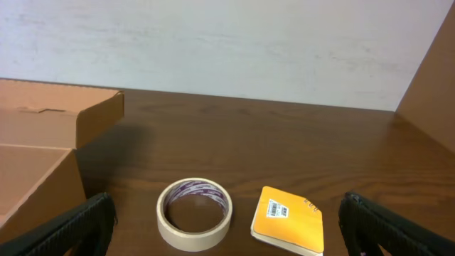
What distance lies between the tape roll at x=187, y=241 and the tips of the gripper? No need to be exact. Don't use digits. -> seven inches
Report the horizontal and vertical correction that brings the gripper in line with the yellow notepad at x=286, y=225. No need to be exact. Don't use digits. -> three inches to the right / six inches down
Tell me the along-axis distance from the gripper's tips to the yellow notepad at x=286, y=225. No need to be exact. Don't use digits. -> five inches
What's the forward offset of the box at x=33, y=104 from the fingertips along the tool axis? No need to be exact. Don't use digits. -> nine inches
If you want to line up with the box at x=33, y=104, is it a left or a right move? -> left
